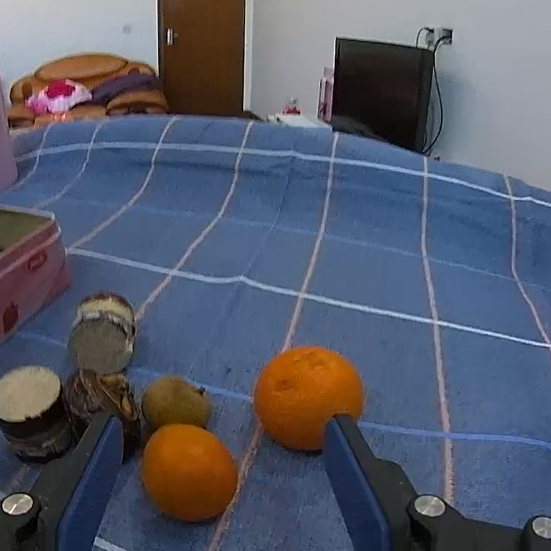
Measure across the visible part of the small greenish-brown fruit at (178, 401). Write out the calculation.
Real size ≈ 2.9 cm
Edges: (140, 404), (210, 400)
Apparent size = sqrt((210 - 140)^2 + (404 - 400)^2) = 70 px
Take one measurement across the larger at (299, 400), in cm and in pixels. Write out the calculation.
Real size ≈ 4.6 cm
Edges: (263, 430), (349, 361)
Apparent size = sqrt((349 - 263)^2 + (430 - 361)^2) = 110 px
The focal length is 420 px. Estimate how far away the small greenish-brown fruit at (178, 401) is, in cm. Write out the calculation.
Distance from the camera = focal length * real size / apparent size = 420 * 2.9 / 70 = 17.4 cm
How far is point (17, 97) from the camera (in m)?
3.170
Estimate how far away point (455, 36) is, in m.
1.155
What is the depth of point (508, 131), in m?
1.050
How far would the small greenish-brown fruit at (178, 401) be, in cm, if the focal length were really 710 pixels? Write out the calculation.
Distance from the camera = focal length * real size / apparent size = 710 * 2.9 / 70 = 29.4 cm
